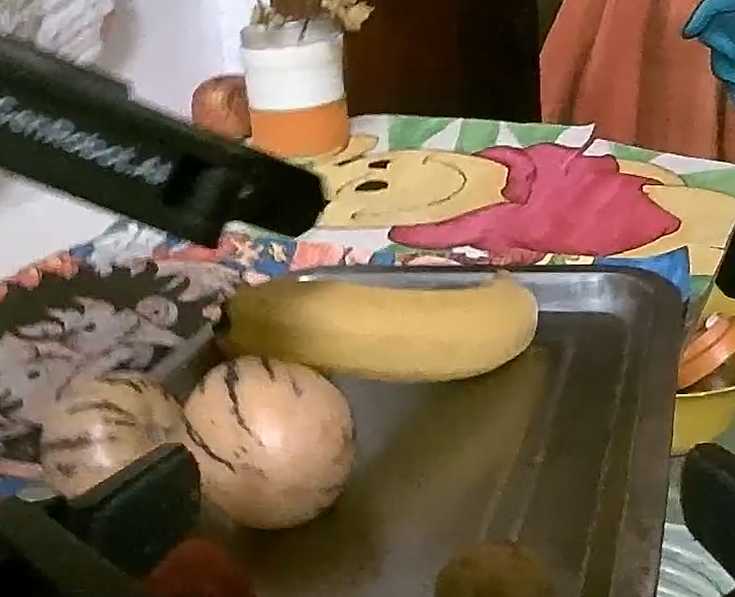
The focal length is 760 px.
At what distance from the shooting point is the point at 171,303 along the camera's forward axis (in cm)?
39.8

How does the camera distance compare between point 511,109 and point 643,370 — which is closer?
point 643,370

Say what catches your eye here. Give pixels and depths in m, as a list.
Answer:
- small brown fruit (495, 594): 0.171 m
- steel tray (623, 380): 0.270 m
- yellow banana (381, 324): 0.258 m
- red tomato (205, 574): 0.190 m

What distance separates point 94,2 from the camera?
557 mm

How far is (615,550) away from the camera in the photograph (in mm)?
187

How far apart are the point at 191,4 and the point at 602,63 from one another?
419 mm

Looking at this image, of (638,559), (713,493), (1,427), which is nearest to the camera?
(713,493)

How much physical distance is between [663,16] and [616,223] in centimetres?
38.3

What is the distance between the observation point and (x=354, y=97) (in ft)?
2.255

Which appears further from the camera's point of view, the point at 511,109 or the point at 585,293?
the point at 511,109

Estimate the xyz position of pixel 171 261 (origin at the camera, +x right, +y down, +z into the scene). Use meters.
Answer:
(-0.116, -0.021, 0.444)

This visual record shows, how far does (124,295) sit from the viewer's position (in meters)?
0.407

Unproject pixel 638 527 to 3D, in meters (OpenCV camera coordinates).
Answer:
(0.072, 0.062, 0.192)

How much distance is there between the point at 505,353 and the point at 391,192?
25.5 centimetres

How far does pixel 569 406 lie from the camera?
0.867ft

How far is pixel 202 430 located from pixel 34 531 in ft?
0.456

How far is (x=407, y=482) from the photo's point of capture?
0.801ft

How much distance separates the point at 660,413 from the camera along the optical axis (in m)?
0.234
